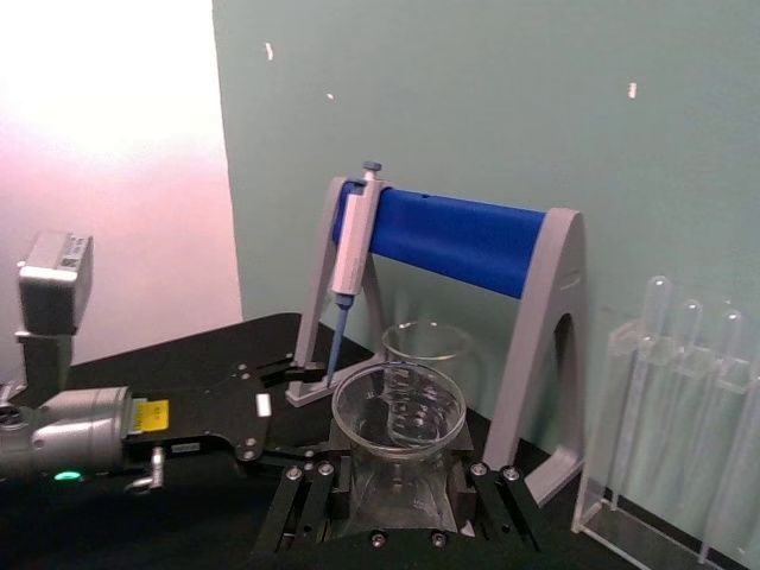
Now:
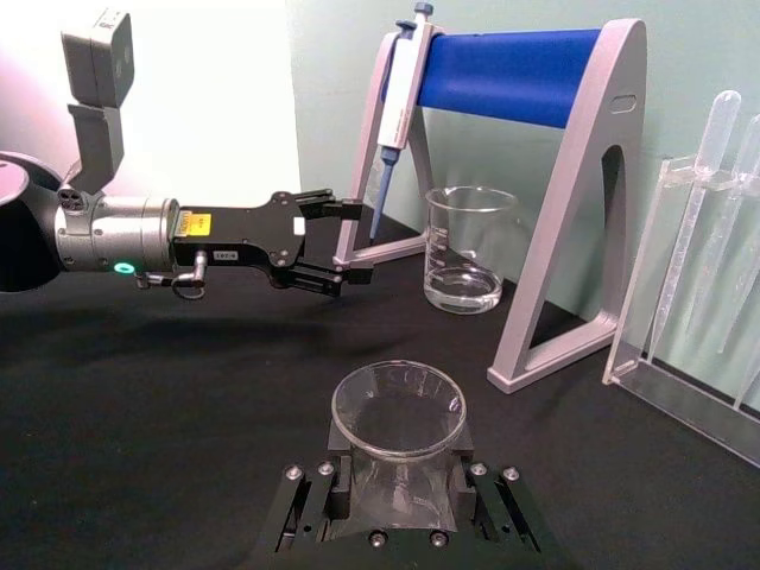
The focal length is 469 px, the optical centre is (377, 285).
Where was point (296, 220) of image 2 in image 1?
[259, 398]
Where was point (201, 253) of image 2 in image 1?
[158, 450]
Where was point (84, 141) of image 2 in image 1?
[32, 362]
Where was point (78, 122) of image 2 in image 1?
[28, 348]
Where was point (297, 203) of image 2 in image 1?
[258, 375]
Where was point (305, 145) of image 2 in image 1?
[246, 253]
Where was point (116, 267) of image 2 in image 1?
[58, 476]
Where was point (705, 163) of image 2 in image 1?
[647, 334]
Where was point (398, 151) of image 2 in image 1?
[353, 296]
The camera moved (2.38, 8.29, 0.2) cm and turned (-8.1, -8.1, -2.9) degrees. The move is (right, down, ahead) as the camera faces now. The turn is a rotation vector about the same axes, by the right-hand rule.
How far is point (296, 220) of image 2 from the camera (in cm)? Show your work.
In image 1: (259, 398)
Lens distortion: small
With the camera's turn undone = (259, 398) rotated by (8.1, 8.1, 2.9) degrees = (326, 324)
Shift in y = 324 - 220 = 104 px
Pixels from centre = 324 - 285 = 39 px
Depth = (focal length * move down - pixels from centre * move ahead) / shift = (469 * 8.29 - 39 * 0.2) / 104 = (3888.01 - 7.8) / 104 = 3880.21 / 104 = 37.3 cm
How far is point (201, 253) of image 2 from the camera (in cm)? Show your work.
In image 1: (158, 450)
Lens distortion: small
With the camera's turn undone = (158, 450) rotated by (8.1, 8.1, 2.9) degrees = (235, 363)
Shift in y = 363 - 253 = 110 px
Pixels from centre = 363 - 285 = 78 px
Depth = (focal length * move down - pixels from centre * move ahead) / shift = (469 * 8.29 - 78 * 0.2) / 110 = (3888.01 - 15.6) / 110 = 3872.41 / 110 = 35.2 cm
